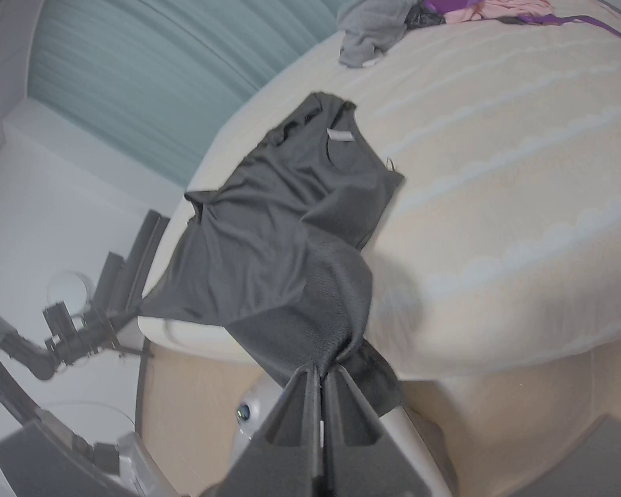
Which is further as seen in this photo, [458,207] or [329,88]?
[329,88]

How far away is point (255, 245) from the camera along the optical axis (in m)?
0.271

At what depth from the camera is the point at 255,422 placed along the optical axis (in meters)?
0.331

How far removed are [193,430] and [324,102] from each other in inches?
62.66

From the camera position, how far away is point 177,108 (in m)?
1.451

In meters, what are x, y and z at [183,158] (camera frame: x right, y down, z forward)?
(-1.404, -1.006, 1.976)

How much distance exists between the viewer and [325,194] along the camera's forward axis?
0.224 m

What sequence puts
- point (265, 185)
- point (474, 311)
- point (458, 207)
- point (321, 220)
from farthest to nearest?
point (265, 185) → point (321, 220) → point (458, 207) → point (474, 311)

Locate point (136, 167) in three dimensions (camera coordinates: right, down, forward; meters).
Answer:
(-2.037, -0.965, 1.895)

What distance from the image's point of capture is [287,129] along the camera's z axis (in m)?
0.363

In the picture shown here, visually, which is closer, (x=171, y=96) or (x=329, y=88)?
(x=329, y=88)

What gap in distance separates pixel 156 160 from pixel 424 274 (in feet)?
9.197

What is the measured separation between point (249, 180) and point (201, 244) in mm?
171

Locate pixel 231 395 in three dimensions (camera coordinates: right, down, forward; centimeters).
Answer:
(-36.8, 66.6, 77.7)

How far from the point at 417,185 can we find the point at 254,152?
0.379 meters

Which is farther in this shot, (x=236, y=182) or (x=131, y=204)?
(x=131, y=204)

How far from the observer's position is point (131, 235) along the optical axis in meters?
1.982

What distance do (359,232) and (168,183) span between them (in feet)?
9.355

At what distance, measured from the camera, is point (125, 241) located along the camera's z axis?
1916mm

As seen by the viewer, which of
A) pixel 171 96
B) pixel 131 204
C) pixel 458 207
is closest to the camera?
pixel 458 207

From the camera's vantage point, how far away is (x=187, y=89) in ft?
4.297

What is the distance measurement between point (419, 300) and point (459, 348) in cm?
4.1

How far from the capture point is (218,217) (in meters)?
0.410
